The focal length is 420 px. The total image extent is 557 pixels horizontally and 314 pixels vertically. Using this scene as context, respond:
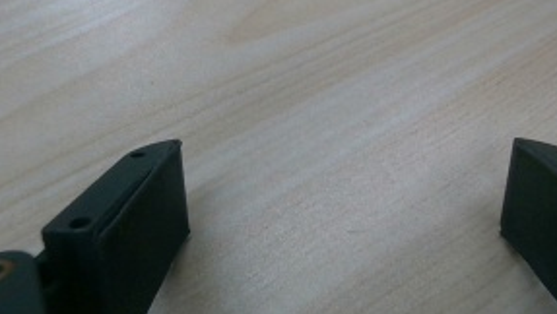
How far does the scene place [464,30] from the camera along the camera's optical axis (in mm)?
128

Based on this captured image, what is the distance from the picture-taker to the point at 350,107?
0.117 m

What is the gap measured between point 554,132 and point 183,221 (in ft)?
0.332

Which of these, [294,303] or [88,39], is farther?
[88,39]

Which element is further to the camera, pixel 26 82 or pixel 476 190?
pixel 26 82

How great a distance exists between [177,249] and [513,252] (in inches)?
3.08

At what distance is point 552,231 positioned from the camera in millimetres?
73

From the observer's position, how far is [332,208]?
104 millimetres

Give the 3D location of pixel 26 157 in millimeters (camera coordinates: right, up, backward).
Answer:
(-66, 0, -116)

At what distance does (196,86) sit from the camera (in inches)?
4.86

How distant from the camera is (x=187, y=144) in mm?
115

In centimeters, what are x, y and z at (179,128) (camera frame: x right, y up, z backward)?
(-2.7, 0.8, -11.7)

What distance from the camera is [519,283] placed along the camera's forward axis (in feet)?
0.307

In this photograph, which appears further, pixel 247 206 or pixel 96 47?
pixel 96 47

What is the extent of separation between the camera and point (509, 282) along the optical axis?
9.4 centimetres

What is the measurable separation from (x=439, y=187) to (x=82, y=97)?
102 millimetres

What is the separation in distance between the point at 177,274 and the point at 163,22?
8.0 cm

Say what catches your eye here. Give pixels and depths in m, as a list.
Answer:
- table [344, 223]: 0.102 m
